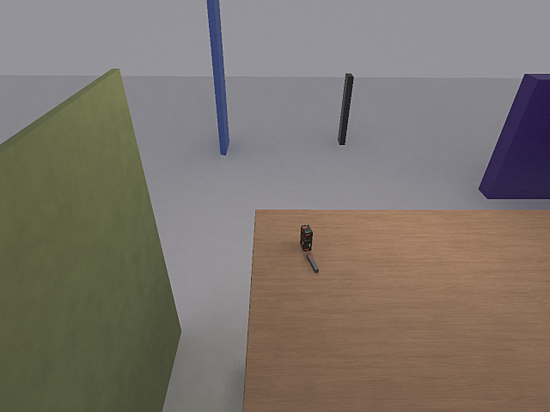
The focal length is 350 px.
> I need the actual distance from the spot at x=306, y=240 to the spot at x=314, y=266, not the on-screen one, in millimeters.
Roughly 82 mm.
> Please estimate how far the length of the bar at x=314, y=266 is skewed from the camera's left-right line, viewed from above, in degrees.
Roughly 74°.
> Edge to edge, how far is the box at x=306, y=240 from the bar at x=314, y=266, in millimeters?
Roughly 21 mm.
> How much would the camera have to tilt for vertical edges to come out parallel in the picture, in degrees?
Roughly 35°.
